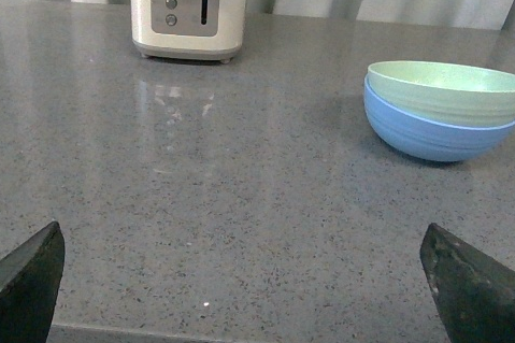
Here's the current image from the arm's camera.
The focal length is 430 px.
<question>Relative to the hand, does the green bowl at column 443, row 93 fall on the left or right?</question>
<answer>Right.</answer>
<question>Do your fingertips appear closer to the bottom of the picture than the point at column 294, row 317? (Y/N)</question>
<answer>N.</answer>
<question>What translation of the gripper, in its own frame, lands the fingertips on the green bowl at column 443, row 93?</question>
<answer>Right by 18.6 centimetres, down by 6.2 centimetres and forward by 23.7 centimetres.</answer>
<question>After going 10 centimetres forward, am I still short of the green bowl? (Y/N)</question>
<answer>Y.</answer>
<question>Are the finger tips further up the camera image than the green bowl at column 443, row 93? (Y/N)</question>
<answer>N.</answer>
